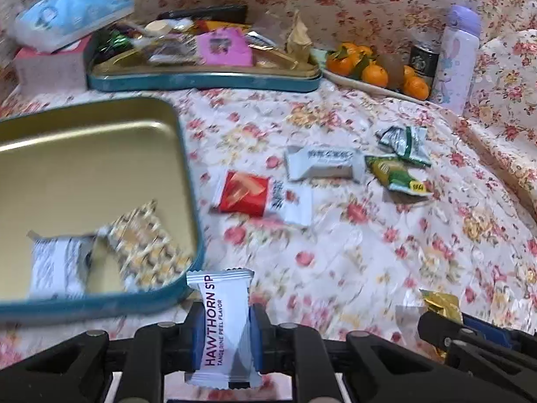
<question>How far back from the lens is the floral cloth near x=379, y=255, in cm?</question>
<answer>The depth is 24.5 centimeters.</answer>
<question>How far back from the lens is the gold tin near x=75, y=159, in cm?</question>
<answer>The depth is 27.8 centimeters.</answer>
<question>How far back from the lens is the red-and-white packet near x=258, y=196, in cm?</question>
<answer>The depth is 25.3 centimeters.</answer>
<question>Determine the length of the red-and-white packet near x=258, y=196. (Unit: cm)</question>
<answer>Probably 7.9 centimeters.</answer>
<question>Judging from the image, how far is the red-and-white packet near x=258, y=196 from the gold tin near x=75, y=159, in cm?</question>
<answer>Just about 17.6 centimeters.</answer>
